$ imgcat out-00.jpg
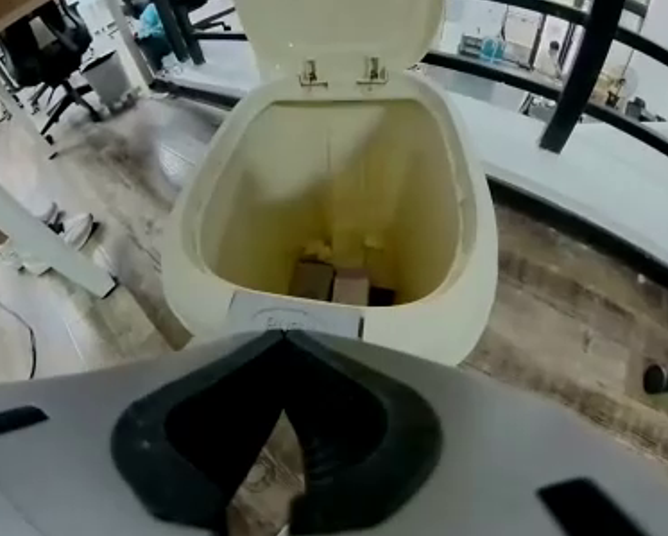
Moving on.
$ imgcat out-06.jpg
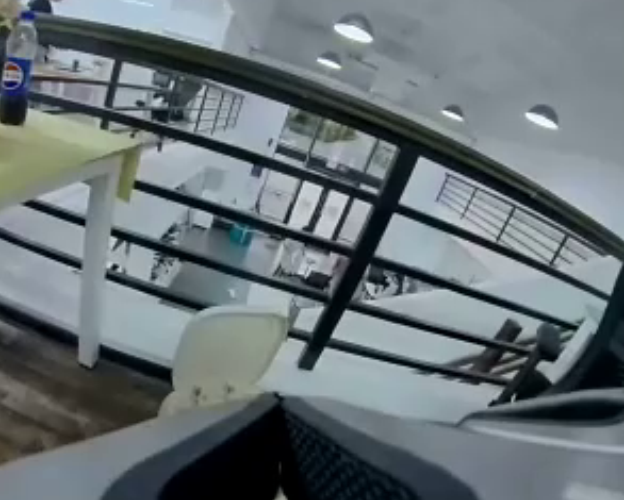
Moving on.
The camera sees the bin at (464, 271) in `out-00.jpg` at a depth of 14.8 centimeters.
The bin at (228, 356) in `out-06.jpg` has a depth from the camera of 53.8 centimeters.
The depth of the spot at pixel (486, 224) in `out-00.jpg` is 15.5 centimeters.
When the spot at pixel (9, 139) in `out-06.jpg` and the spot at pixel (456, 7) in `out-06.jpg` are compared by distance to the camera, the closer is the spot at pixel (9, 139) in `out-06.jpg`.
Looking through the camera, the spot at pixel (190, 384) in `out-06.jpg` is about 54.2 centimeters away.
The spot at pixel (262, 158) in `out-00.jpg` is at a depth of 27.5 centimeters.
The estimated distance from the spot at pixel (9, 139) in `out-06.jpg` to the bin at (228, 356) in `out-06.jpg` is 55.6 centimeters.
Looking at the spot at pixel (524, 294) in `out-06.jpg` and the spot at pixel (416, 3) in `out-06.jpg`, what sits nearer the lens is the spot at pixel (524, 294) in `out-06.jpg`.
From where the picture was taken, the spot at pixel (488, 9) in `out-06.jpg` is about 324.5 centimeters away.
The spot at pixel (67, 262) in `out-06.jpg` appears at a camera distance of 91.9 centimeters.
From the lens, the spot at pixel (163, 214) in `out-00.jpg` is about 66.4 centimeters away.
